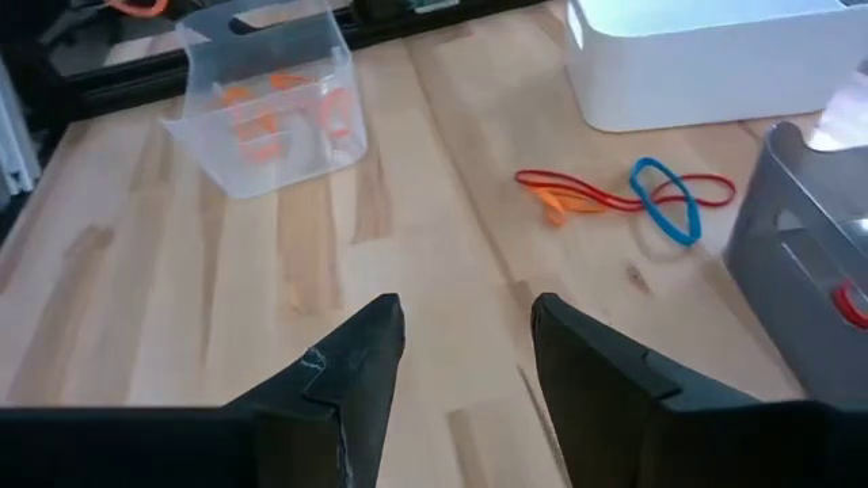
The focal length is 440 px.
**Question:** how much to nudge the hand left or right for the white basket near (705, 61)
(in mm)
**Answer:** Right: 169mm

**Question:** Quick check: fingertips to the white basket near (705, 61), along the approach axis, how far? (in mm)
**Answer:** 217mm

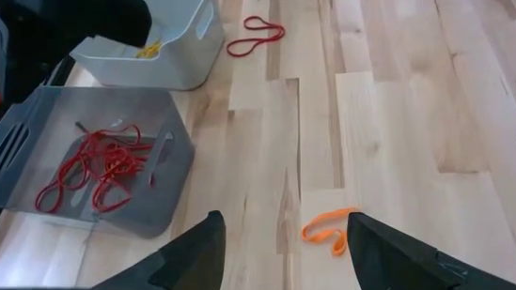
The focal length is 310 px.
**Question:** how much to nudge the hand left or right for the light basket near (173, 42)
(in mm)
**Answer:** Left: 107mm

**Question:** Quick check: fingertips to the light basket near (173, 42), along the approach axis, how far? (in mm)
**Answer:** 268mm

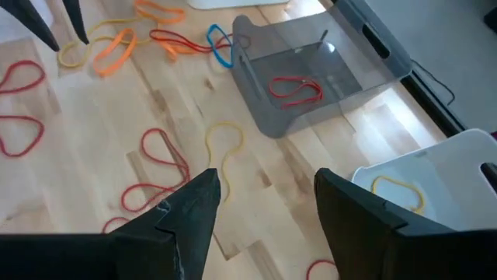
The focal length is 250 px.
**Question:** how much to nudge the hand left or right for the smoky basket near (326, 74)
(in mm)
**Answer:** Right: 106mm

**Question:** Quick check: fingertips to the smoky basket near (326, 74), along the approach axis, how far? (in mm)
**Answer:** 289mm

